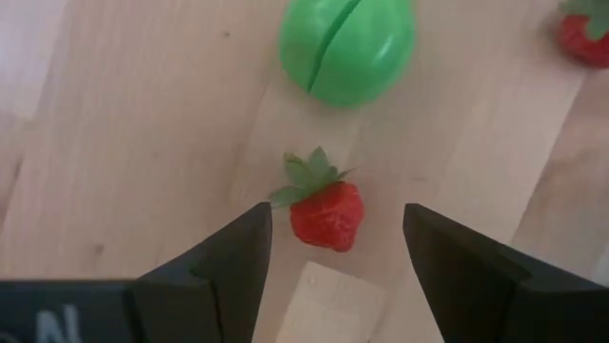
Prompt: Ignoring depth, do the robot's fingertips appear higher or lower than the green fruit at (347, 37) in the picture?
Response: Lower.

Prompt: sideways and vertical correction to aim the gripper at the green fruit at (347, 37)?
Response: 0.4 centimeters right / 6.0 centimeters up.

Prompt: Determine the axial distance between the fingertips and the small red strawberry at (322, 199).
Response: 2.6 centimeters.

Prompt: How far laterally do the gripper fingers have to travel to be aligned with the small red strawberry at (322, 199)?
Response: 0.2 centimeters left.

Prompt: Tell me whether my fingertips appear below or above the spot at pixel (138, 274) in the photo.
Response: Above.

